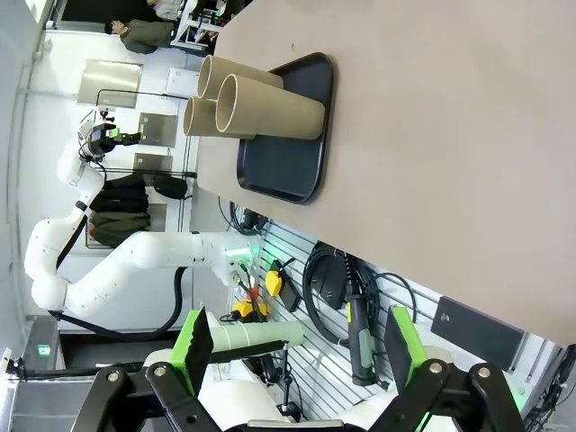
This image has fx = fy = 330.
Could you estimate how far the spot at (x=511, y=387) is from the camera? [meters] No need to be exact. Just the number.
0.34

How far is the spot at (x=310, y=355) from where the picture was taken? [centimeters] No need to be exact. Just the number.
77

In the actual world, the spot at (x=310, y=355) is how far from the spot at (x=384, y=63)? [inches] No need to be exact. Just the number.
26

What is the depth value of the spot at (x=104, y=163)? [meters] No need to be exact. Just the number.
3.69

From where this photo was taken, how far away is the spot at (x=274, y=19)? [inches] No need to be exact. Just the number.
26

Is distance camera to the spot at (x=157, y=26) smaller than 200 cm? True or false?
false

